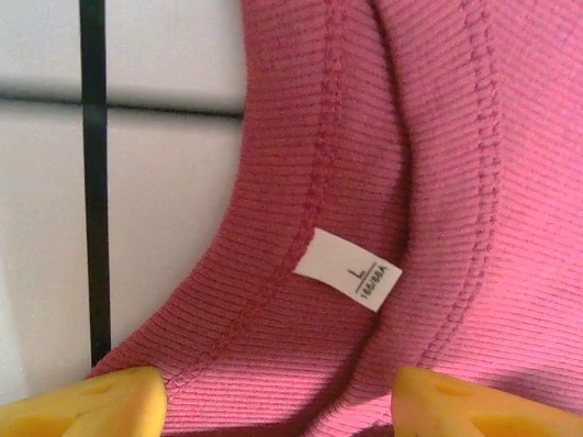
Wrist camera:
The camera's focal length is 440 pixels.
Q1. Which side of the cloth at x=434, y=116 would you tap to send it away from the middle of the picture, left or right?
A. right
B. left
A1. B.

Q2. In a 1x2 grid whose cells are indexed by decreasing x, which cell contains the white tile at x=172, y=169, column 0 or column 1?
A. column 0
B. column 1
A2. B.

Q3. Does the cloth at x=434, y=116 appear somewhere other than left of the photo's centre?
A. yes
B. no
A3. A.

